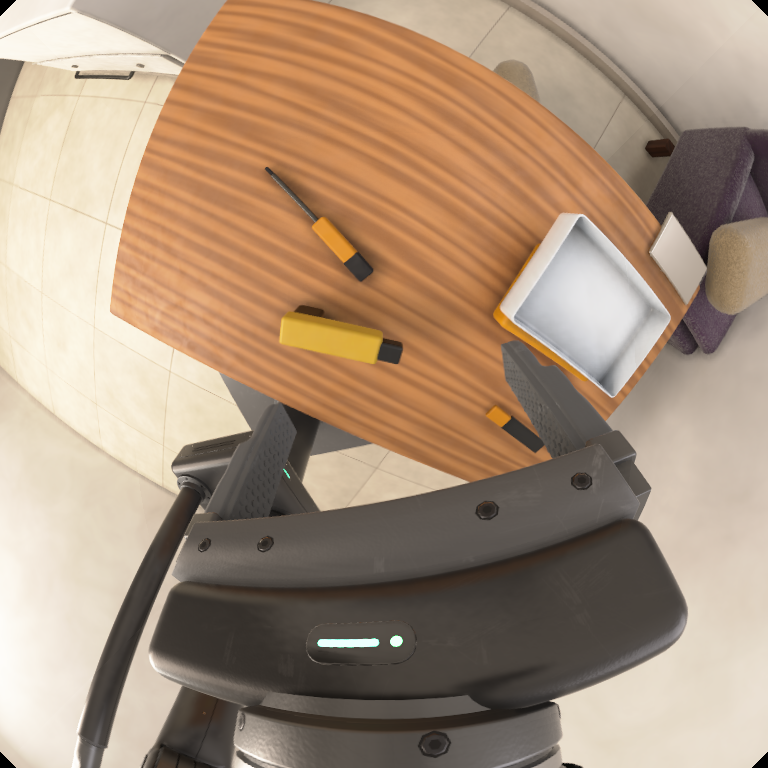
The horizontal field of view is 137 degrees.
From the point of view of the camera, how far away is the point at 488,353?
1.761ft

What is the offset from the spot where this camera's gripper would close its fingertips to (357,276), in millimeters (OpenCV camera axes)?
(-43, -163, 303)

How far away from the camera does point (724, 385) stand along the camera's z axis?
0.625 m

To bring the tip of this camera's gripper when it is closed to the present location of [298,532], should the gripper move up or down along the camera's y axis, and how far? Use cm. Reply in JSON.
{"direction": "down", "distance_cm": 3.1}

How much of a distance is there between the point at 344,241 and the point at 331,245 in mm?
20

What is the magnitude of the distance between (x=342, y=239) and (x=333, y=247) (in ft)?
0.059

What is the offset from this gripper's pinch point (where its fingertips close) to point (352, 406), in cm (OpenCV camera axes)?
(-6.2, 3.9, 44.2)

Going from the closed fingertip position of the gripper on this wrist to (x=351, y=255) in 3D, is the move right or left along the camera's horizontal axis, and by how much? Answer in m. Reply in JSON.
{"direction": "left", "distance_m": 0.051}

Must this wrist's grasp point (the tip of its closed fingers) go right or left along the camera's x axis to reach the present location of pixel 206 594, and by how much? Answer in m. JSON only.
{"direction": "left", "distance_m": 0.044}

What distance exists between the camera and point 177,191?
15.44 inches

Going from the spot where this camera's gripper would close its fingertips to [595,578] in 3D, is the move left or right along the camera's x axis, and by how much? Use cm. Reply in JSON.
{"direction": "right", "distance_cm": 3.0}

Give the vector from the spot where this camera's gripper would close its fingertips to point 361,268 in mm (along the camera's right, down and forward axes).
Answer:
(-37, -174, 297)

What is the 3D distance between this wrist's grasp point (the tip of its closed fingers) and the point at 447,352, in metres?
0.402

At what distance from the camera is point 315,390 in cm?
58.1

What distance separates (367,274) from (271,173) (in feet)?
0.714

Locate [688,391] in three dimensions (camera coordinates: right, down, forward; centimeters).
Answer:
(107.4, 2.6, 76.8)

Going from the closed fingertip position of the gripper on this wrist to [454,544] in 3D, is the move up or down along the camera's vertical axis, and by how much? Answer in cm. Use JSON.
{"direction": "down", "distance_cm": 2.6}

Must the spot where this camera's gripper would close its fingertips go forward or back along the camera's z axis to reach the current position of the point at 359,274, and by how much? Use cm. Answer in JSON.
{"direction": "forward", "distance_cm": 30.2}

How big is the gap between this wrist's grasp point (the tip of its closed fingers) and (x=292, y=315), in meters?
0.338

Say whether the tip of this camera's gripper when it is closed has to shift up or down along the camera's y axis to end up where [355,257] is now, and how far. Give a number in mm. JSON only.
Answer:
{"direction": "up", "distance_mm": 189}
